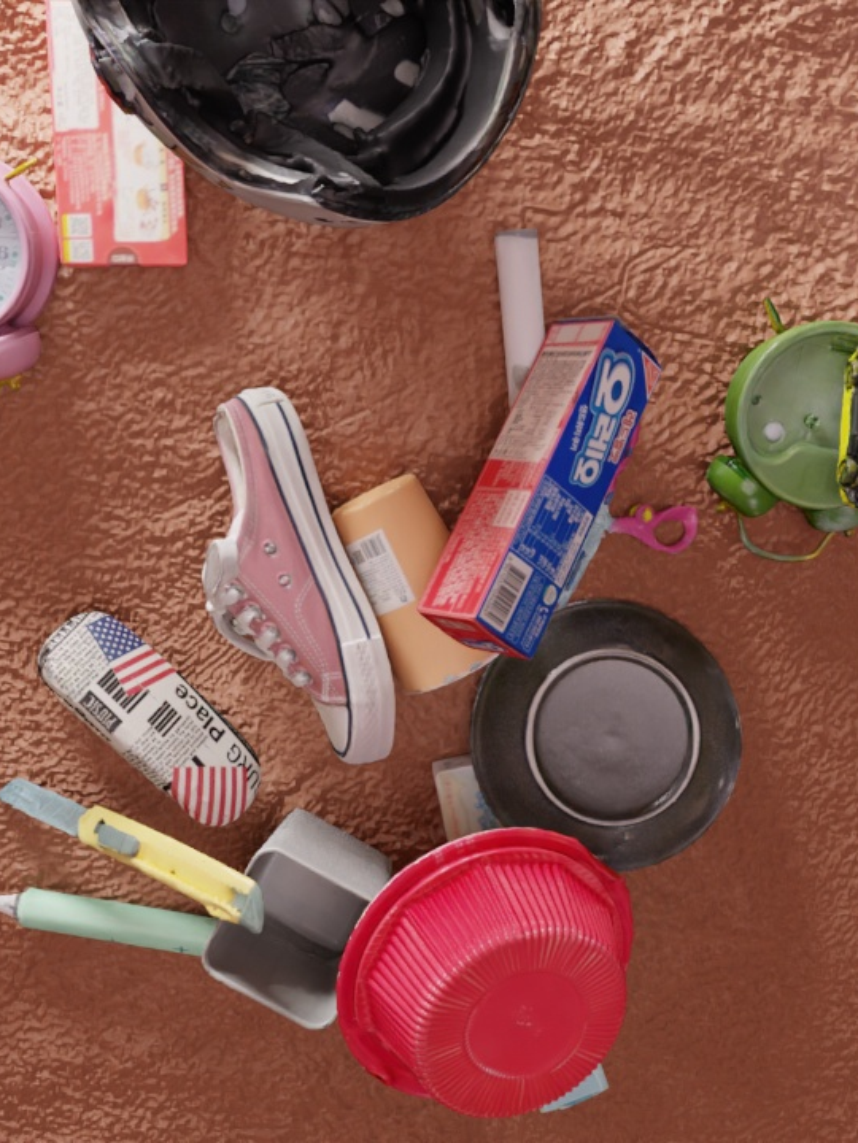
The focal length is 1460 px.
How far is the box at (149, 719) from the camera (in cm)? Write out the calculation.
Opposite edges: (57, 629), (250, 805)
Actual size: about 16.2 cm
Size in the image = sqrt((250 - 57)^2 + (805 - 629)^2) = 261 px
Depth = focal length * actual size / size in the image = 1460 * 16.2 / 261 = 90.6 cm
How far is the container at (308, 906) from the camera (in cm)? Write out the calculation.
Opposite edges: (351, 835), (259, 1003)
Actual size: about 12.1 cm
Size in the image = sqrt((351 - 259)^2 + (1003 - 835)^2) = 192 px
Depth = focal length * actual size / size in the image = 1460 * 12.1 / 192 = 92.0 cm
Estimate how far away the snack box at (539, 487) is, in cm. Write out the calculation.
Opposite edges: (619, 320), (472, 647)
Actual size: about 21.4 cm
Size in the image = sqrt((619 - 472)^2 + (647 - 320)^2) = 359 px
Depth = focal length * actual size / size in the image = 1460 * 21.4 / 359 = 87.0 cm
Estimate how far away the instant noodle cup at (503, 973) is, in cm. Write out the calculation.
Opposite edges: (338, 971), (627, 971)
Actual size: about 17.1 cm
Size in the image = 627 - 338 = 289 px
Depth = focal length * actual size / size in the image = 1460 * 17.1 / 289 = 86.4 cm
